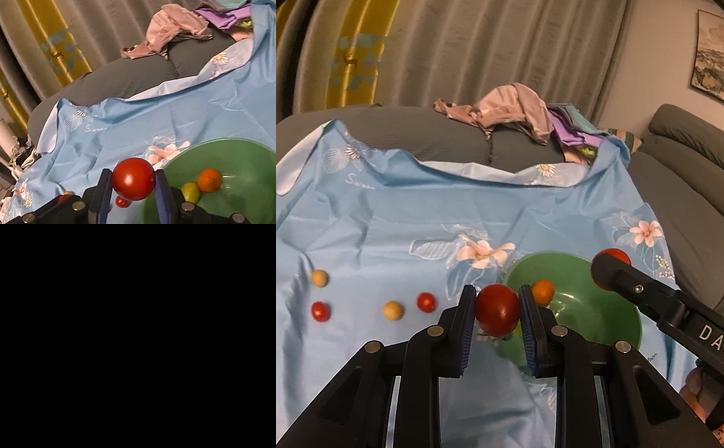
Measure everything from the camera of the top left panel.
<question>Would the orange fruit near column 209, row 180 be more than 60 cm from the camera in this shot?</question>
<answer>No</answer>
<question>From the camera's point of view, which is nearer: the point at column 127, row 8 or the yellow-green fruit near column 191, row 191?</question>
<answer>The yellow-green fruit near column 191, row 191</answer>
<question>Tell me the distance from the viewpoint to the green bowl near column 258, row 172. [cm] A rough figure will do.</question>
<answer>20 cm</answer>
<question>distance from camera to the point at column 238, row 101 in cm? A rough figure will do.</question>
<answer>43 cm</answer>
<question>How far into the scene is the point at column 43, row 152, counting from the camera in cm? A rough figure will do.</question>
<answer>72 cm</answer>
